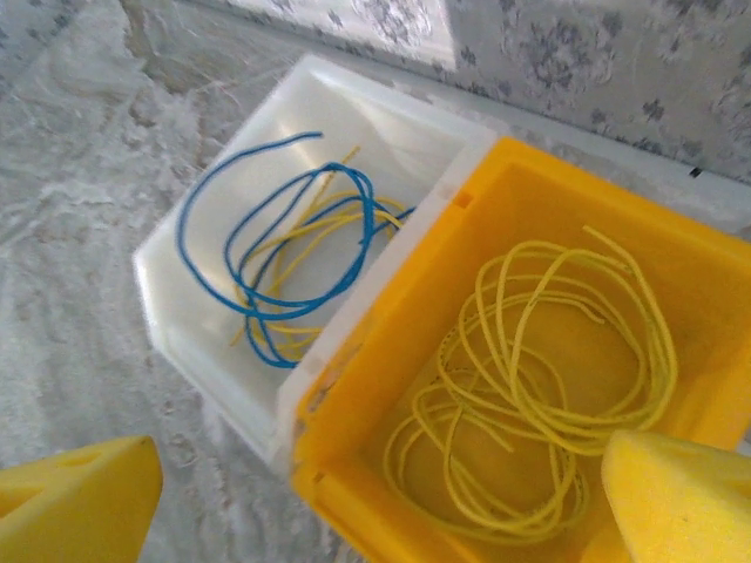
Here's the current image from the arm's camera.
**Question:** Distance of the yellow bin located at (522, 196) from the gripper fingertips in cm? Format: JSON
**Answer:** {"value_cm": 14.3}

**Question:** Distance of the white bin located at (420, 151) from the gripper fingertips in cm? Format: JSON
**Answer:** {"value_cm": 17.1}

